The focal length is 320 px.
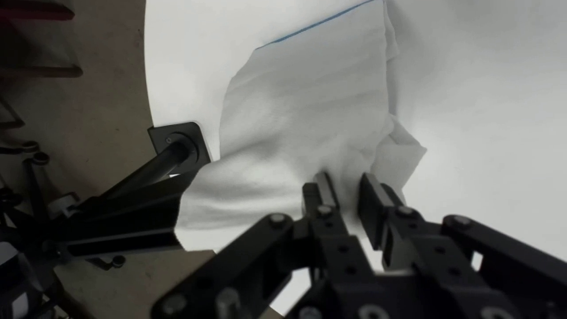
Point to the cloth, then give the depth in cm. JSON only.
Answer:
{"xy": [301, 111], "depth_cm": 20.7}

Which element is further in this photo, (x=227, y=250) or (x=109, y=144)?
(x=109, y=144)

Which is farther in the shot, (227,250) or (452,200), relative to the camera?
(452,200)

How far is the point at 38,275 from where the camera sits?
24.2 centimetres

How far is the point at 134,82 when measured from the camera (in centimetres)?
133.0

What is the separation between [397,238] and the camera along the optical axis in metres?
0.114

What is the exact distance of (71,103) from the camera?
1471mm

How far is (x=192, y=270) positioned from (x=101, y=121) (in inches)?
32.53

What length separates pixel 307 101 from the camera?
21.2cm

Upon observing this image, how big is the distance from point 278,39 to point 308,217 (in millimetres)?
300

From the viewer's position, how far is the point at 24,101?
60.62 inches

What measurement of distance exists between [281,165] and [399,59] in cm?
23.6

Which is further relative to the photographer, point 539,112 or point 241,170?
point 539,112

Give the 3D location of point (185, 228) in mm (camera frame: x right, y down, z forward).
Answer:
(-61, 42, 200)

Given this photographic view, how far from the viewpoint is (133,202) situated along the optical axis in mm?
268

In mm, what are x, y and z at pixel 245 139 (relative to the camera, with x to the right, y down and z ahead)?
(-27, -15, 230)

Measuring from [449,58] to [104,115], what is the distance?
1475mm

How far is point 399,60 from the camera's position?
13.84 inches
